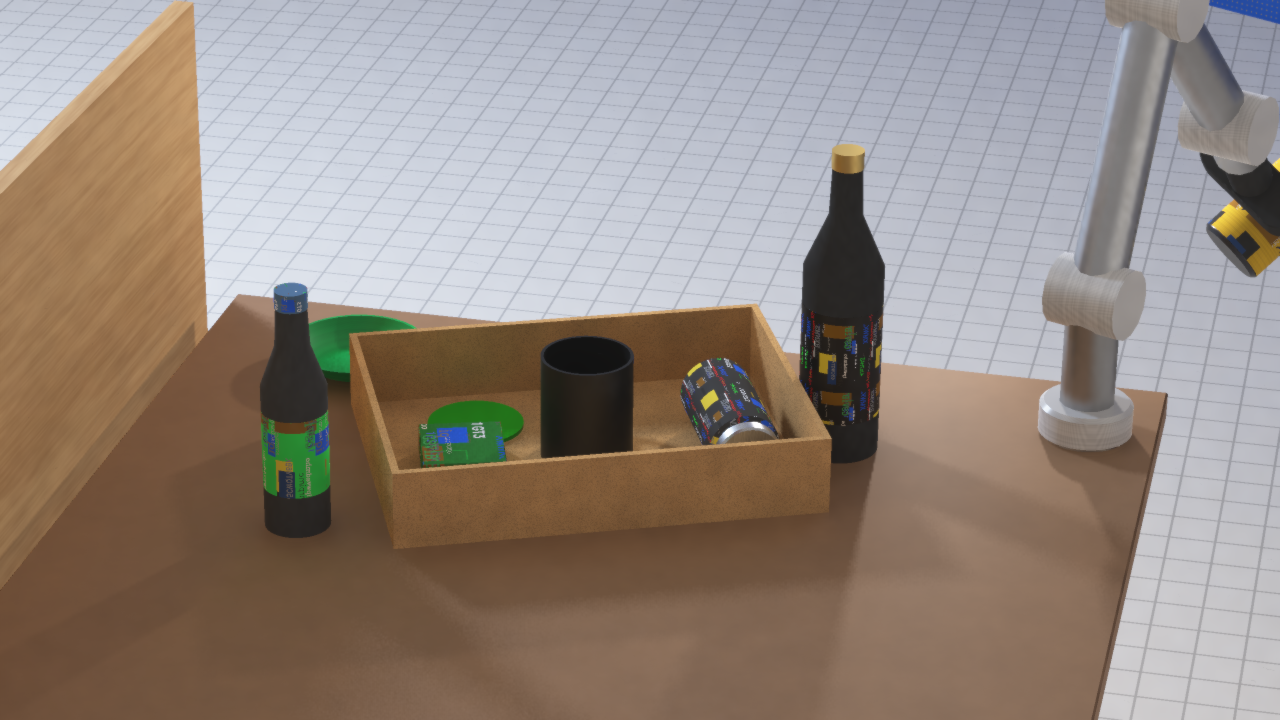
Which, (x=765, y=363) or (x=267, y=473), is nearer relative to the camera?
(x=267, y=473)

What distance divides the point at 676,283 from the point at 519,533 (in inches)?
81.57

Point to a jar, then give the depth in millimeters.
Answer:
(725, 404), 3388 millimeters

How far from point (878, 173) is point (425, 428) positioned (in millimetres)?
2401

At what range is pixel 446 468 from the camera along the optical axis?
3.249 metres

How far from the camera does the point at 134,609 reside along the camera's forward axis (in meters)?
3.166

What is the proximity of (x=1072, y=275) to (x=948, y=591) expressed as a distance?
0.372 metres

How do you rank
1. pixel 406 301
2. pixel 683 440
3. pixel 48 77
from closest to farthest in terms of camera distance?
pixel 683 440 < pixel 406 301 < pixel 48 77

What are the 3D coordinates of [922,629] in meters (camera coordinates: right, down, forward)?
(0.243, 0.232, 3.149)

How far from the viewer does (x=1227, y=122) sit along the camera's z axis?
11.414 ft

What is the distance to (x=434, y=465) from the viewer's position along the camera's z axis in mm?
3355

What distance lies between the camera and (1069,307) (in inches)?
134.40

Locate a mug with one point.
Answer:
(586, 397)

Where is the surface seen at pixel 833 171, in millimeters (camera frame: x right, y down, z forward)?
(176, -172, 3341)

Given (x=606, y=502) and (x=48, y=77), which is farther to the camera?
(x=48, y=77)

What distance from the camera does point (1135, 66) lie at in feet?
11.066

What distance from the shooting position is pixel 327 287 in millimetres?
5311

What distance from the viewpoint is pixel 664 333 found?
3563 mm

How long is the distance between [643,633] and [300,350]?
0.397 metres
